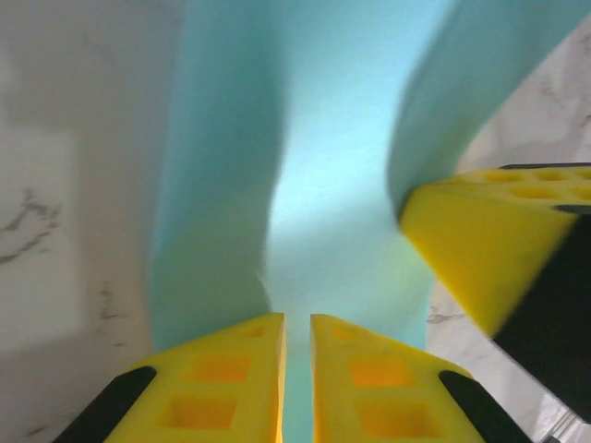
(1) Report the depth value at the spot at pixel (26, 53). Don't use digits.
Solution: Two inches.
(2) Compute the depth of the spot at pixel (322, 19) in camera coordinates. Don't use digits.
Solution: Three inches.
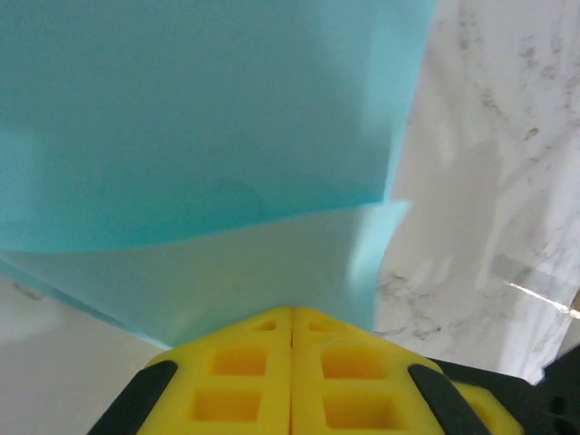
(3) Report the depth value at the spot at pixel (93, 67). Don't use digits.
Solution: Two inches.
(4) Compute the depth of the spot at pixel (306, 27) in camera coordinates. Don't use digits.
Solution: Three inches.
